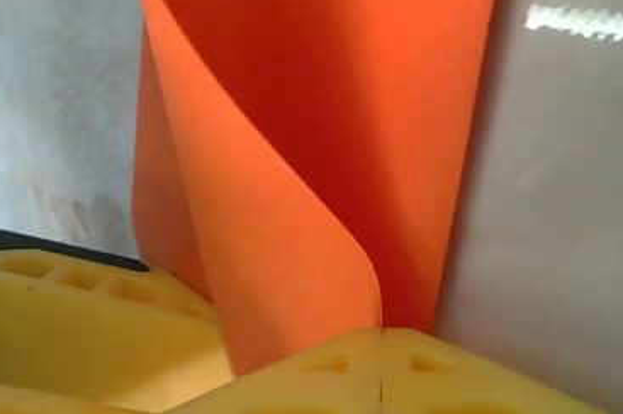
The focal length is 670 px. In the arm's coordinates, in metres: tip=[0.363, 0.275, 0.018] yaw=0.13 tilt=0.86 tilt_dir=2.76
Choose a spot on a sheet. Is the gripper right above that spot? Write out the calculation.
Sheet: at (330, 70)
Going straight down, the gripper lands at: (424, 345)
Error right in the image: about -0.011 m
Error up in the image: about 0.041 m
Image right, in the arm's axes = (cos(yaw), sin(yaw)) = (cos(0.13), sin(0.13)) = (0.992, 0.130)
Image up, in the arm's axes = (-sin(yaw), cos(yaw)) = (-0.130, 0.992)
Move = error right * image right + error up * image up = -0.011 * (0.992, 0.130) + 0.041 * (-0.130, 0.992) = (-0.016, 0.039) m
Target = tip + move = (0.363, 0.275) + (-0.016, 0.039) = (0.347, 0.314) m
Distance to move = sqrt((-0.016)^2 + 0.039^2) = 0.042 m
Lined up (within 0.02 m)? 0.042 >= 0.02, so no
